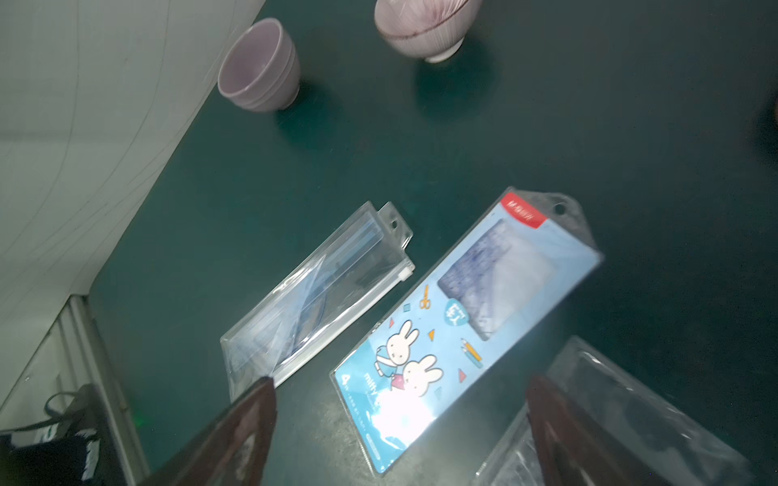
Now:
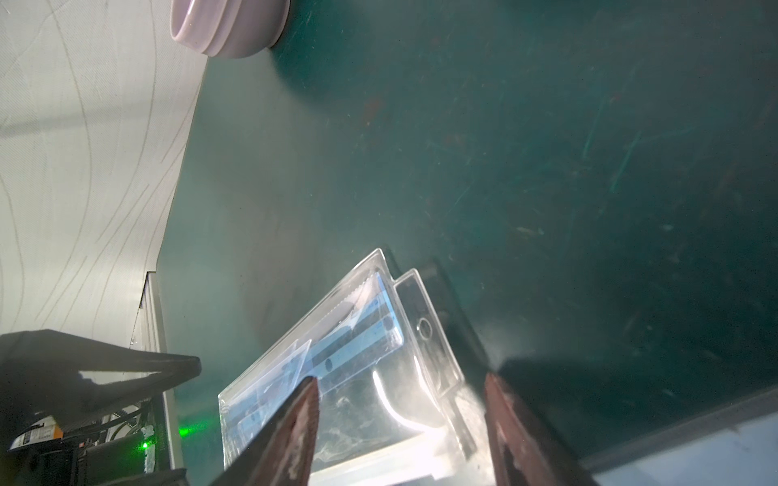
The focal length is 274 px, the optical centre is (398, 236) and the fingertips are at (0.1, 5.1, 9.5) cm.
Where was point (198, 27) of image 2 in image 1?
[254, 89]
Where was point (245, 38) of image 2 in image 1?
[276, 100]
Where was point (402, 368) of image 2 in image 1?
[383, 246]
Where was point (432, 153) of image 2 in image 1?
[396, 158]
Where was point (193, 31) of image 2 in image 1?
[248, 92]
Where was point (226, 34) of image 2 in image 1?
[269, 96]
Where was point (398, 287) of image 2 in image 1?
[380, 213]
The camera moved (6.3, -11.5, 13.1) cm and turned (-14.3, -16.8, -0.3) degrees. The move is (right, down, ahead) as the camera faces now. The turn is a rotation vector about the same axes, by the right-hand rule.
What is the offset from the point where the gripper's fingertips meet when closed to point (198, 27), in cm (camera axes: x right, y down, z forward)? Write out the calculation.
Same point in image 1: (254, 89)
Lens distortion: small
Corrected for the turn = (254, 89) rotated by (14.3, 16.8, 0.3) degrees = (330, 9)
Shift in x = 330 - 198 = 132 px
Pixels from centre = 330 - 398 = -68 px
Depth = (focal length * move right - pixels from centre * move ahead) / shift = (274 * 6.3 - (-68) * 13.1) / 132 = (1726.2 - (-890.8)) / 132 = 2617 / 132 = 19.8 cm
Right of the camera ~ -14.6 cm
Down from the camera ~ -14.2 cm
From the fingertips = (right, down, depth) - fingertips = (-14.6, -14.2, 19.8) - (0.1, 5.1, 9.5) = (-14.7, -19.3, 10.3) cm
Between the fingers? no
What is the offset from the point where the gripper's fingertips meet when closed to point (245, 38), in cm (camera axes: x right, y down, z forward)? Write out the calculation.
Same point in image 1: (276, 100)
Lens distortion: small
Corrected for the turn = (276, 100) rotated by (14.3, 16.8, 0.3) degrees = (352, 18)
Shift in x = 352 - 245 = 107 px
Pixels from centre = 352 - 398 = -46 px
Depth = (focal length * move right - pixels from centre * move ahead) / shift = (274 * 6.3 - (-46) * 13.1) / 107 = (1726.2 - (-602.6)) / 107 = 2328.8 / 107 = 21.8 cm
Right of the camera ~ -12.3 cm
Down from the camera ~ -14.8 cm
From the fingertips = (right, down, depth) - fingertips = (-12.3, -14.8, 21.8) - (0.1, 5.1, 9.5) = (-12.4, -19.9, 12.3) cm
Between the fingers? no
